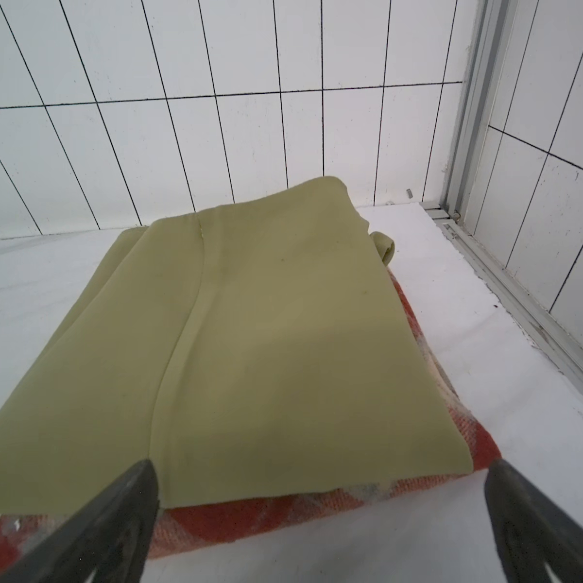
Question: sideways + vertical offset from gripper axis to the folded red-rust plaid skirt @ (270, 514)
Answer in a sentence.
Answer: It's 2.5 cm to the left and 7.0 cm down.

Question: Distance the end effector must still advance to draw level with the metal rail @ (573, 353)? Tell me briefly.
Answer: 19.0 cm in the pointing direction.

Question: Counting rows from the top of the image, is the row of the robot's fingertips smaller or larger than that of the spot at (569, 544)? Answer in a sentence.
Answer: The row number is smaller for the robot's fingertips.

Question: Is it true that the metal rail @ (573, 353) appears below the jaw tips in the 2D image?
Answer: No.

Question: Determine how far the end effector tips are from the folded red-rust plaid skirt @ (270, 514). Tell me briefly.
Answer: About 8.1 cm.

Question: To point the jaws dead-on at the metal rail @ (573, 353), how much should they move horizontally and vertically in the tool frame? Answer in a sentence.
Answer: To center the metal rail @ (573, 353) on the tool axis, the gripper moves 23.6 cm to the right and 9.8 cm down.

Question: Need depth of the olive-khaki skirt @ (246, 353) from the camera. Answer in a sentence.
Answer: It's roughly 16.7 cm from the lens.

